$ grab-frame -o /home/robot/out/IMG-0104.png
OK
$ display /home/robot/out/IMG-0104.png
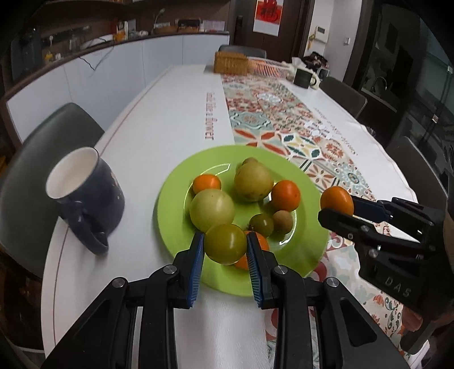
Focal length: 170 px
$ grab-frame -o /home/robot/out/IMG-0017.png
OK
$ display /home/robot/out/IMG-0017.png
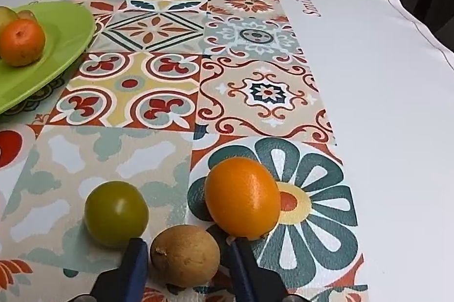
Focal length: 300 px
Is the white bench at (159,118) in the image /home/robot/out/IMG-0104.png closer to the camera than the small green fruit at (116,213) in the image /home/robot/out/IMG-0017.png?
no
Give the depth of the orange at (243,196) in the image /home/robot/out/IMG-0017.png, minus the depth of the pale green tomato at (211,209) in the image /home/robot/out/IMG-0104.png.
-49 mm
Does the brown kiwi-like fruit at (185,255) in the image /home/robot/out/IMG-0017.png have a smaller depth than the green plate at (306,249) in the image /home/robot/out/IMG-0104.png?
yes
